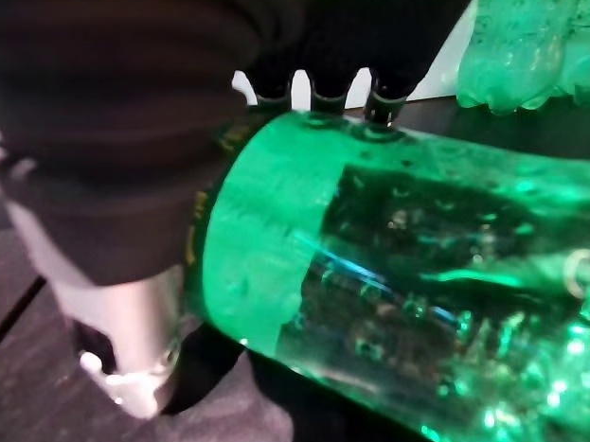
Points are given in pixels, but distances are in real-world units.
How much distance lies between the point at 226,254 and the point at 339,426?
6.6 centimetres

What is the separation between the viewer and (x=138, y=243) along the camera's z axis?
0.056 m

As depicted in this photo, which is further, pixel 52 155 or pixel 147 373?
pixel 147 373

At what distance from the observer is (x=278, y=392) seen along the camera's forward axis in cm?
10.0

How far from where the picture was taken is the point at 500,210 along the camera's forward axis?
0.065m

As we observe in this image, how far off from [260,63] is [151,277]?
2.50 inches

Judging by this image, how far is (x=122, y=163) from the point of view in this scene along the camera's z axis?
0.157ft

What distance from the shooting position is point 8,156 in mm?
47

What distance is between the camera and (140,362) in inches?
2.77

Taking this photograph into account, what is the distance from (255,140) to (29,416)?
131mm

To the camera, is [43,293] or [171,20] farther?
[43,293]

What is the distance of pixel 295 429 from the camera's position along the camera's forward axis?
0.300ft

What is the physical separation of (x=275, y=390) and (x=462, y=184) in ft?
0.281

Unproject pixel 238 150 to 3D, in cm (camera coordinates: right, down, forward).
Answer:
(-1.6, -2.0, 8.4)

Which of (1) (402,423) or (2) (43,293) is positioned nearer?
(1) (402,423)

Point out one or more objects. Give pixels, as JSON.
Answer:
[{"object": "bottle", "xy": [418, 278]}]

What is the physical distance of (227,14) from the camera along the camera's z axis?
0.048 m

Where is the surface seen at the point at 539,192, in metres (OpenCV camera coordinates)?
(0.051, -0.006, 0.066)
